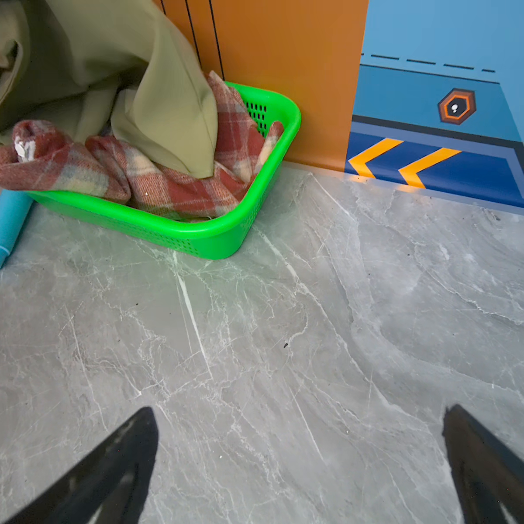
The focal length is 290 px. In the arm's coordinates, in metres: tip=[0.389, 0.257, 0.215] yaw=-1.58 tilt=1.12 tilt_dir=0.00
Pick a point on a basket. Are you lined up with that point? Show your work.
Basket: at (104, 212)
Going straight down, the gripper lands at: (300, 468)
Error right in the image ≈ -0.198 m
Error up in the image ≈ 0.197 m
Image right, in the arm's axes = (cos(yaw), sin(yaw)) = (cos(-1.58), sin(-1.58)) = (-0.009, -1.000)
Image up, in the arm's axes = (-sin(yaw), cos(yaw)) = (1.000, -0.009)
Move = error right · image right + error up · image up = -0.198 · (-0.009, -1.000) + 0.197 · (1.000, -0.009) = (0.199, 0.196) m
New position = tip + move = (0.389, 0.257) + (0.199, 0.196) = (0.588, 0.453) m
Length of the move = √(0.199² + 0.196²) = 0.279 m
Lined up (within 0.02 m)? 0.279 ≥ 0.02, so no
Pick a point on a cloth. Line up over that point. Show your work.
Cloth: at (81, 62)
Going straight down, the gripper lands at: (300, 468)
Error right in the image ≈ -0.250 m
Error up in the image ≈ 0.355 m
Image right, in the arm's axes = (cos(yaw), sin(yaw)) = (cos(-1.58), sin(-1.58)) = (-0.009, -1.000)
Image up, in the arm's axes = (-sin(yaw), cos(yaw)) = (1.000, -0.009)
Move = error right · image right + error up · image up = -0.250 · (-0.009, -1.000) + 0.355 · (1.000, -0.009) = (0.357, 0.247) m
New position = tip + move = (0.389, 0.257) + (0.357, 0.247) = (0.746, 0.504) m
Length of the move = √(0.357² + 0.247²) = 0.434 m
Lined up before the move (within 0.02 m)? 0.434 ≥ 0.02, so no
